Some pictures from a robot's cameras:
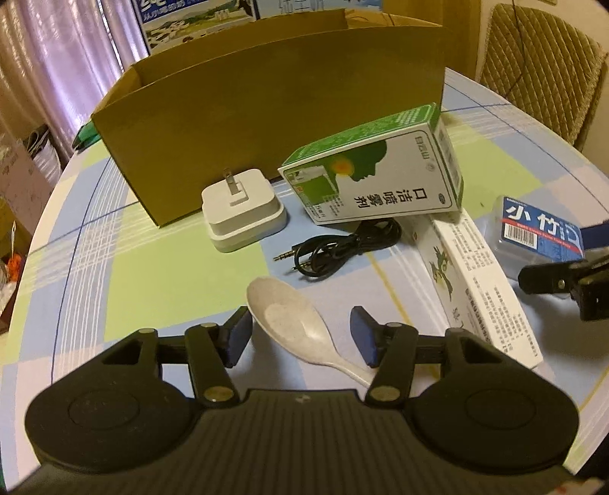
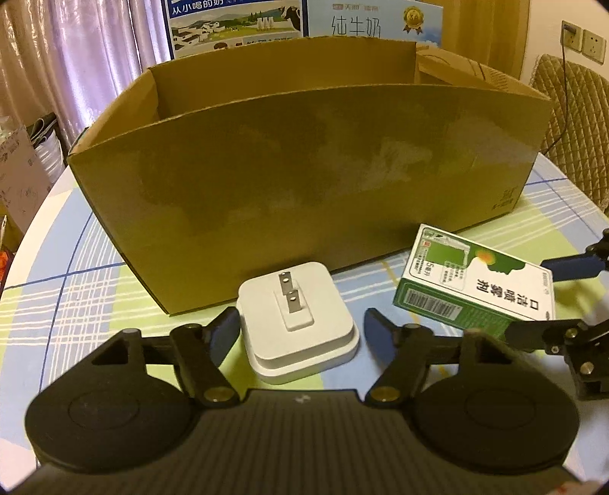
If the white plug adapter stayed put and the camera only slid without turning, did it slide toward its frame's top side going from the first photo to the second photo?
yes
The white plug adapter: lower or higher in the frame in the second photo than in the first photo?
lower
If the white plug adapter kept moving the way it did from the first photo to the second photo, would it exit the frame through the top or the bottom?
the bottom
